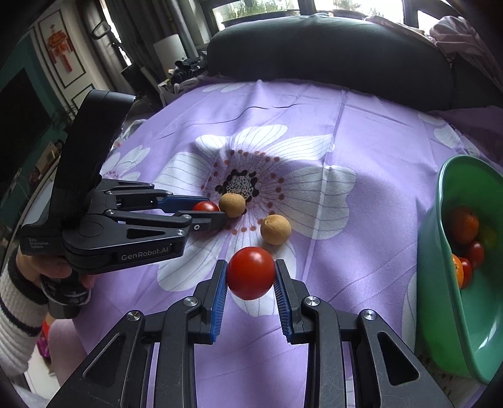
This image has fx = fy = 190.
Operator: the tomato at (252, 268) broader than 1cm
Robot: Yes.
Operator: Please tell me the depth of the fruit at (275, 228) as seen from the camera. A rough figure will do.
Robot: Roughly 16cm.
